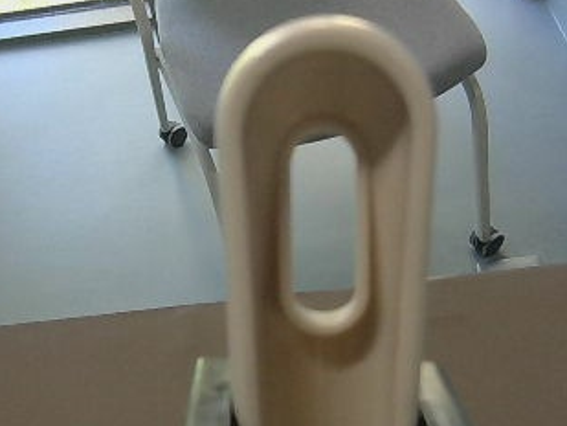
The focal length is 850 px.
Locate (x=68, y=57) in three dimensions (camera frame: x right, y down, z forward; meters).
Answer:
(-0.516, -0.373, 2.025)

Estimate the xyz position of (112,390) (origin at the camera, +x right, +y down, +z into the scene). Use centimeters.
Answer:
(-10.4, 10.8, 51.1)

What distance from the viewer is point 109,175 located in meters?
1.72

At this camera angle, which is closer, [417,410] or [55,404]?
[417,410]

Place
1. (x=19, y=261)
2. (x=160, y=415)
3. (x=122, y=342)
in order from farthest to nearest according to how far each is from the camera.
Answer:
(x=19, y=261), (x=122, y=342), (x=160, y=415)

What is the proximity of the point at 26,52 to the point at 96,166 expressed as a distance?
1.641 ft

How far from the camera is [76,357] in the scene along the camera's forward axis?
52.8 centimetres

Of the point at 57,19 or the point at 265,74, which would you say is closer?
the point at 265,74

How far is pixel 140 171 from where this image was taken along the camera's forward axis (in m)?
1.72

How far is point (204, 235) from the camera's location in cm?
157.8

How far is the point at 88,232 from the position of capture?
1613 mm

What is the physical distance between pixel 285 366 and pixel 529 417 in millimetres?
376

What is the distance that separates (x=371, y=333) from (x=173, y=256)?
1434mm

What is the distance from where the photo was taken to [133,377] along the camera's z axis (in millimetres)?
516

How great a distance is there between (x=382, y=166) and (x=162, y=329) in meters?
0.43

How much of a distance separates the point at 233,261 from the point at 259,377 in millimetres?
20

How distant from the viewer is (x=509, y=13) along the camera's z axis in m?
2.00

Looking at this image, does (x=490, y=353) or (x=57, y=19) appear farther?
(x=57, y=19)

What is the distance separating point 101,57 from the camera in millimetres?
2012

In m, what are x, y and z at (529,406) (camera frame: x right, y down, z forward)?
(0.138, 0.109, 0.482)

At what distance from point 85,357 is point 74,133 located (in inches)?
53.79

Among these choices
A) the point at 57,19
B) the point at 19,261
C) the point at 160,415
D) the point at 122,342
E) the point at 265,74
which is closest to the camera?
the point at 265,74

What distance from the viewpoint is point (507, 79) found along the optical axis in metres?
1.84
